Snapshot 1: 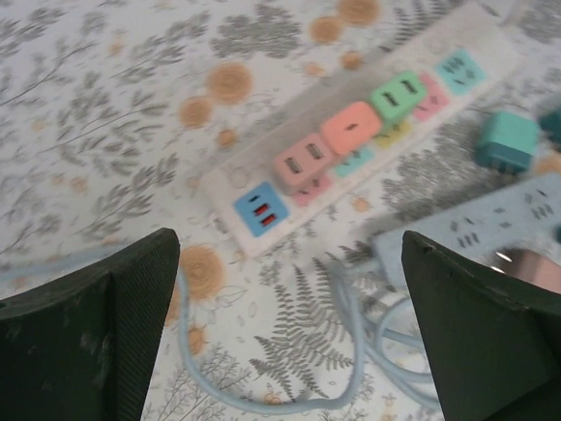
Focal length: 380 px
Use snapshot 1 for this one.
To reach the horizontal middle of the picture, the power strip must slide left.
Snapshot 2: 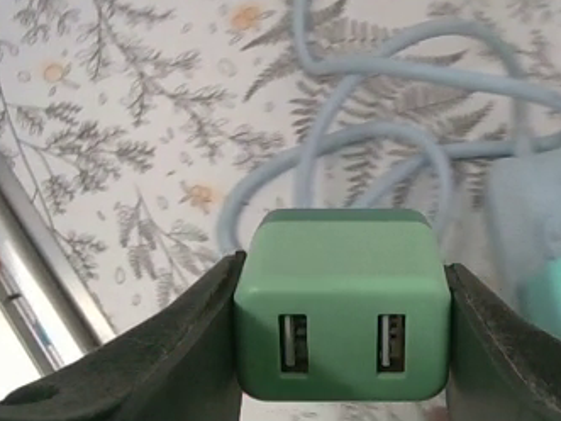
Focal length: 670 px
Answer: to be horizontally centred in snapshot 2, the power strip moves left.
